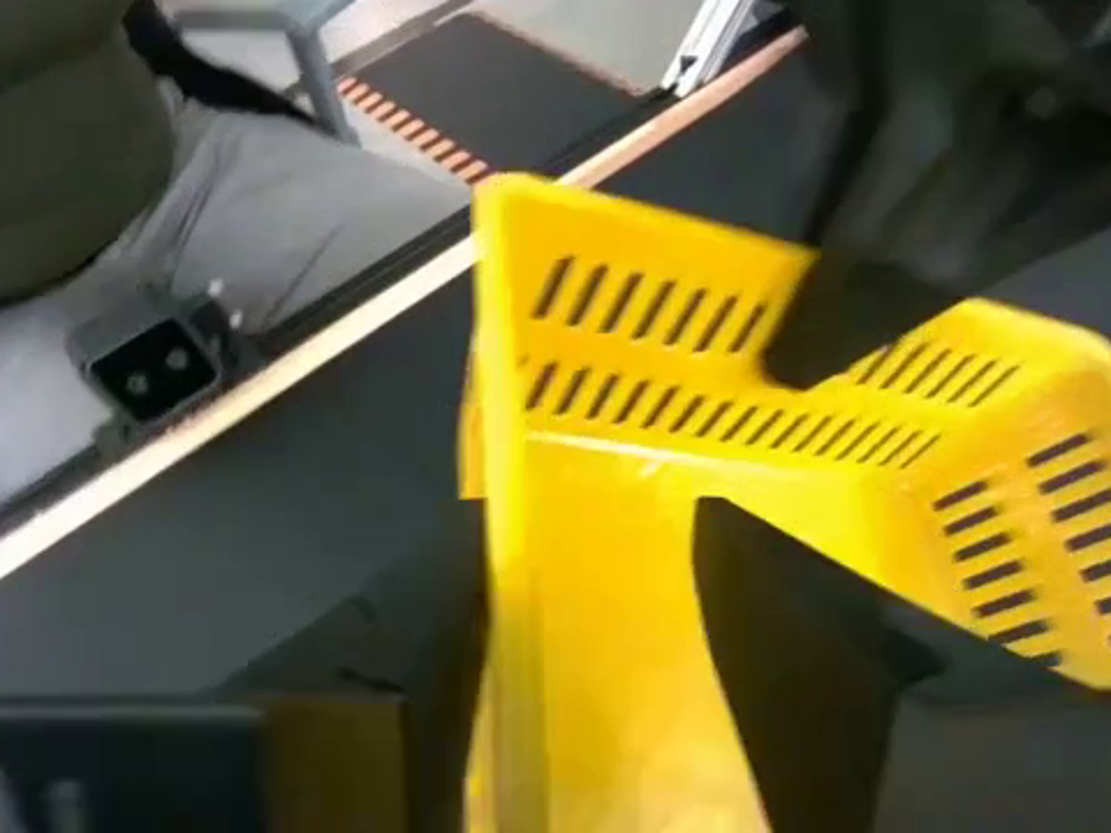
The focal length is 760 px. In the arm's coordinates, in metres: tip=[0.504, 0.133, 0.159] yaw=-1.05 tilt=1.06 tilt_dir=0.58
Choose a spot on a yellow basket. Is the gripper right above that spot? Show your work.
Yellow basket: pixel (973, 466)
Going straight down, the gripper lands at: (623, 671)
Gap right in the picture ≈ 0.092 m
Gap up in the picture ≈ 0.056 m
Picture right, in the arm's axes = (cos(yaw), sin(yaw)) = (cos(-1.05), sin(-1.05)) = (0.498, -0.867)
Picture up, in the arm's axes = (-sin(yaw), cos(yaw)) = (0.867, 0.498)
Move = gap right × picture right + gap up × picture up = 0.092 × (0.498, -0.867) + 0.056 × (0.867, 0.498) = (0.094, -0.052) m
New position = tip + move = (0.504, 0.133) + (0.094, -0.052) = (0.598, 0.081) m
Distance to move = √(0.094² + (-0.052)²) = 0.107 m
Lined up (within 0.02 m)? 0.107 ≥ 0.02, so no
